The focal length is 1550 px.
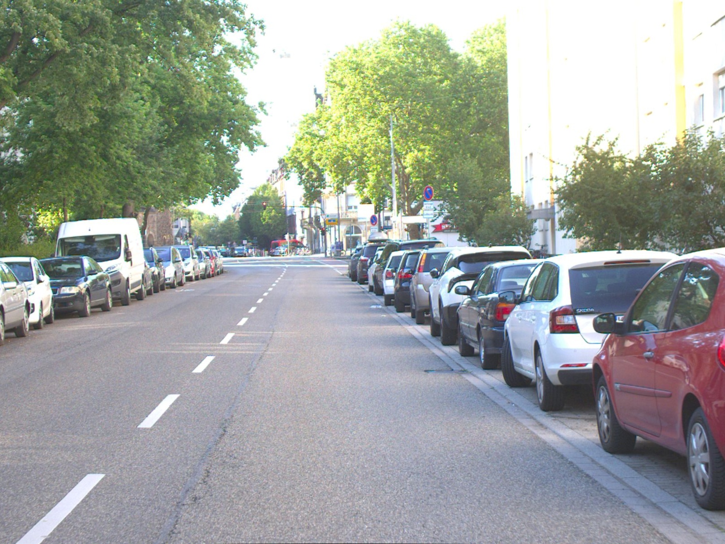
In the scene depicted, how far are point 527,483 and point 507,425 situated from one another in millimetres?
3485

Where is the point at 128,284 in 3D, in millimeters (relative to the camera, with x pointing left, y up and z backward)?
(6326, -348, -41964)

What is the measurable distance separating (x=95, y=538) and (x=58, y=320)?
2309cm

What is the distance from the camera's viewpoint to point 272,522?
911 centimetres

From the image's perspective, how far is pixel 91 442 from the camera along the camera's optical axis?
1292 cm

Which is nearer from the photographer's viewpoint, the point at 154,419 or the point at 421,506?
the point at 421,506

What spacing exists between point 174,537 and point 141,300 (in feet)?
111

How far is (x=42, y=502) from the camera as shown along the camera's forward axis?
9715 millimetres

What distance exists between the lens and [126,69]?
144 feet

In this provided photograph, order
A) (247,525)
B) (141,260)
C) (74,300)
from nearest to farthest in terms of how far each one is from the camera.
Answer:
(247,525) → (74,300) → (141,260)

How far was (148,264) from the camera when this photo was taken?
43.8m

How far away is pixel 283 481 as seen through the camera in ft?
35.0

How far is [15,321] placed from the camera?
25.8 meters

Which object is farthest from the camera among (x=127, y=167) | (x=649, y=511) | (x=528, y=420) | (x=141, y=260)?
(x=127, y=167)

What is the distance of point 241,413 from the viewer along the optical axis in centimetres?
1522

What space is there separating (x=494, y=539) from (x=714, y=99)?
4172cm

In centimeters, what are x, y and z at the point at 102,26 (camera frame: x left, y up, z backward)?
(740, 695, -4409)

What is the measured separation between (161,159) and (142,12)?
28.8 metres

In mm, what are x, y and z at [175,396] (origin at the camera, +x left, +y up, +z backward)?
(2046, -1354, -16916)

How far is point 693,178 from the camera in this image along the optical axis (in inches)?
1432

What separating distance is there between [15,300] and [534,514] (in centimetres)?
1799

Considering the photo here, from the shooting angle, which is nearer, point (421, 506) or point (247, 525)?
point (247, 525)

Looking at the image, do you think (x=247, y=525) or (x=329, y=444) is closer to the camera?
(x=247, y=525)
